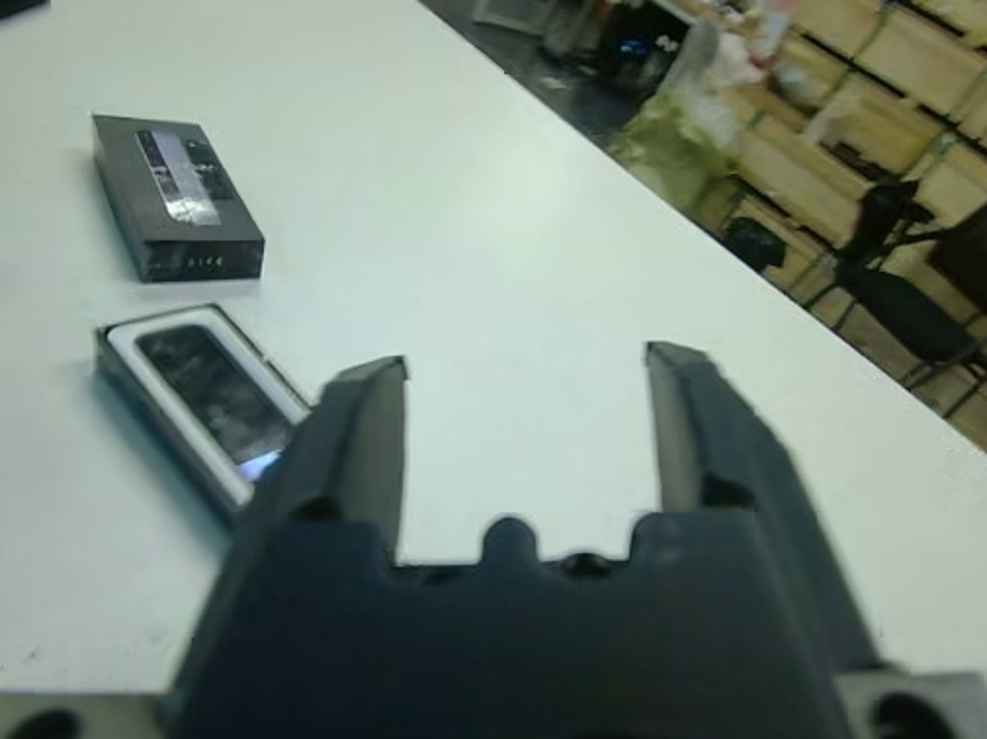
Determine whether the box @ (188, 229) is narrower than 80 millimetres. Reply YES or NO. YES
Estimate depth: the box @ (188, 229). 27.0 centimetres
